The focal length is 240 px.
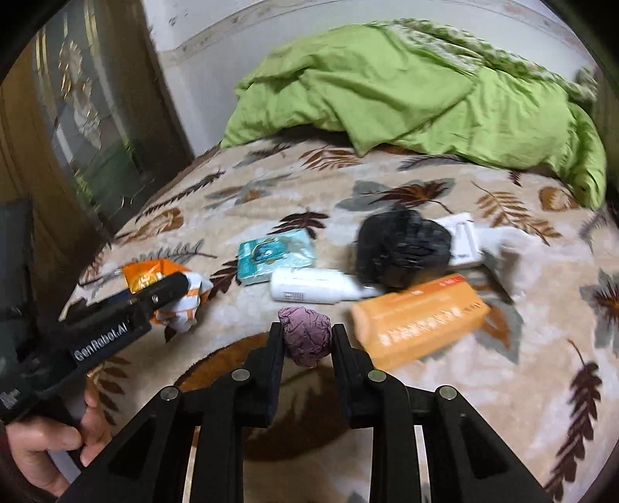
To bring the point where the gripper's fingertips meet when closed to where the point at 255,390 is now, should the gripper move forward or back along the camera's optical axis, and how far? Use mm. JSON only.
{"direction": "back", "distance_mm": 56}

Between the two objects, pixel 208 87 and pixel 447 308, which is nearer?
pixel 447 308

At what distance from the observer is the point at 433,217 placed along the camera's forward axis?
0.847ft

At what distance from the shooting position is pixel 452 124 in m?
0.360

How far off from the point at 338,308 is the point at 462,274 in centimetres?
12.8

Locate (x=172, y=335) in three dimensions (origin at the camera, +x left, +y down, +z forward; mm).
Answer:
(132, 68, 203)

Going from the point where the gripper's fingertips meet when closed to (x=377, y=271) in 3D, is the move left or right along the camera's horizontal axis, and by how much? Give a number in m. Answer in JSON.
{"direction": "right", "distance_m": 0.051}

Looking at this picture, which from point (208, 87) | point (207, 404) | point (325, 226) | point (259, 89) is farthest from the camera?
point (208, 87)

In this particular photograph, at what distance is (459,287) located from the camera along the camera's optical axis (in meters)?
0.161

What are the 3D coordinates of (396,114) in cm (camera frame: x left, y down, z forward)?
(-17.5, -29.2, 36.4)

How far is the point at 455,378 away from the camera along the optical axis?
133mm

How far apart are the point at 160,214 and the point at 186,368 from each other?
1.244ft

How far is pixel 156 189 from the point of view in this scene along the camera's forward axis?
2.699ft

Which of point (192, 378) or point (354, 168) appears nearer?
point (192, 378)

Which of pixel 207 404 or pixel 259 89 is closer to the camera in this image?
pixel 207 404

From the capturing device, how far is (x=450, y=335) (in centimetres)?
14.4

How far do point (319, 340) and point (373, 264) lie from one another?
0.076 meters

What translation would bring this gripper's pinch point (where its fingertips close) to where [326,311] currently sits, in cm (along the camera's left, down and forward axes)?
(-1.7, 0.2, 7.1)

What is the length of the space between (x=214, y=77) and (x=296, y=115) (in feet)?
2.155

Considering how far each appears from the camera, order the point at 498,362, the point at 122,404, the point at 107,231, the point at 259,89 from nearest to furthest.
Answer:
the point at 498,362 → the point at 122,404 → the point at 259,89 → the point at 107,231

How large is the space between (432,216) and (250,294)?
230 millimetres

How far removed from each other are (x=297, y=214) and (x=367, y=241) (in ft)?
0.506

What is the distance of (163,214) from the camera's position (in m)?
0.413

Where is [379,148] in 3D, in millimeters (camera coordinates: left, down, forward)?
(-153, -243, 429)

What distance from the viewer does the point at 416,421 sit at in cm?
6.2

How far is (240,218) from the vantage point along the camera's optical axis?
1.067ft

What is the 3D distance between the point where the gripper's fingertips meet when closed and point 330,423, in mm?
69
